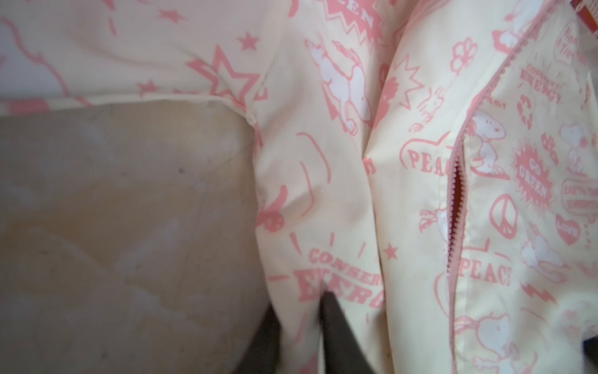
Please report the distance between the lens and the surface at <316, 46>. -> approximately 10.2 centimetres
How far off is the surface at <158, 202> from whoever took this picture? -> approximately 8.2 centimetres
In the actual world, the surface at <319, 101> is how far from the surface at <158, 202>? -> approximately 7.8 centimetres
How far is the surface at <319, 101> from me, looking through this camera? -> approximately 9.6 centimetres
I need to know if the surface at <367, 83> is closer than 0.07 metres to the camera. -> no
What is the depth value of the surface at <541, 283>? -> approximately 15.1 centimetres
